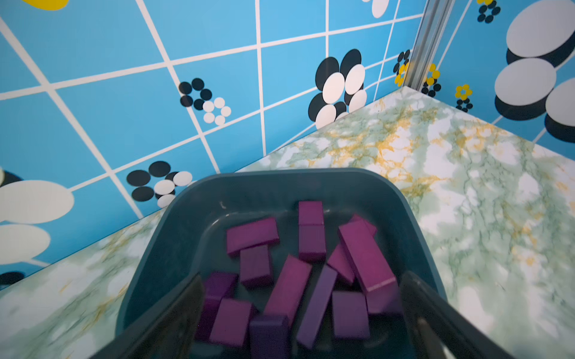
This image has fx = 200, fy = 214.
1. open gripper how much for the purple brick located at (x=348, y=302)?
I'd estimate 2.9 cm.
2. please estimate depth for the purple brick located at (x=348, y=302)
I'd estimate 17.4 cm.
